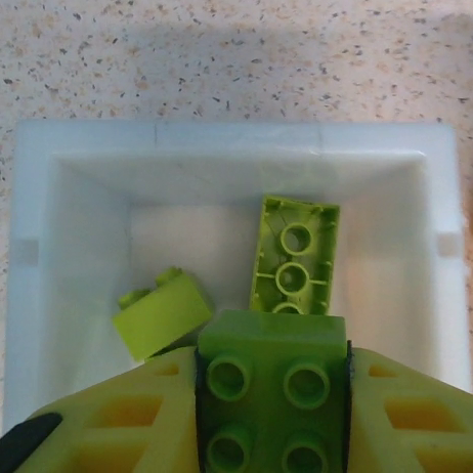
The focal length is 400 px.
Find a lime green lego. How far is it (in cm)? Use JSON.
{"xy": [294, 263], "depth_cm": 15.7}
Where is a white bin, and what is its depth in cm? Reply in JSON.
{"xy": [121, 201], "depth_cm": 15.9}
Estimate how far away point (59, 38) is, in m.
0.187
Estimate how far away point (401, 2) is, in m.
0.204
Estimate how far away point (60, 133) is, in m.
0.104
